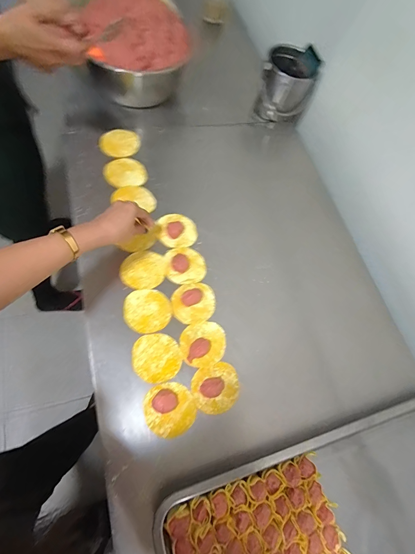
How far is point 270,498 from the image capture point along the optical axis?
1.439 feet

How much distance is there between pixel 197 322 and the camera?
1.840ft

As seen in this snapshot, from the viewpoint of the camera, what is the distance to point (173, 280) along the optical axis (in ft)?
1.938

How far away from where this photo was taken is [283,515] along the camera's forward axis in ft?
1.416

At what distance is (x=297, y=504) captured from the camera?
0.439 m

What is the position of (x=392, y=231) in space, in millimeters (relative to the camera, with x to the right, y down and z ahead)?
(492, -121, 791)

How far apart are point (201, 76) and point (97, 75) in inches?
15.49

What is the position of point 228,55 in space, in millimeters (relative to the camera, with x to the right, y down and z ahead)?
(75, -783, 1048)

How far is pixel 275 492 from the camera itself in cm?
44.3

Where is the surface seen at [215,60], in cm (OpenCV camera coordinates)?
(2.8, -75.8, 103.9)

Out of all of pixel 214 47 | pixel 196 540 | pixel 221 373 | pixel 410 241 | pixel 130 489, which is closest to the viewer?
pixel 196 540

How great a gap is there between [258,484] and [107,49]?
87.4 centimetres

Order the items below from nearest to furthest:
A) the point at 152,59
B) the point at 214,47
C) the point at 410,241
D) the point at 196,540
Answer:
the point at 196,540, the point at 152,59, the point at 410,241, the point at 214,47

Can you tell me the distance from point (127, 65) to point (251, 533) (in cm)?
91.9

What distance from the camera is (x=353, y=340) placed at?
764mm

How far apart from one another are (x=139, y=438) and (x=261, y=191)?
2.226ft

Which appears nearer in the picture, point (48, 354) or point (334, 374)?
point (334, 374)

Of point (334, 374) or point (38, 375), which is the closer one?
point (334, 374)

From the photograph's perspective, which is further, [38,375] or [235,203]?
[38,375]

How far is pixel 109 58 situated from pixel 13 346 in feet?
3.810

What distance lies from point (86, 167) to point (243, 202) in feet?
1.406

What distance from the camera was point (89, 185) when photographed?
0.639 m

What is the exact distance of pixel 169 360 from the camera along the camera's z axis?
524 mm
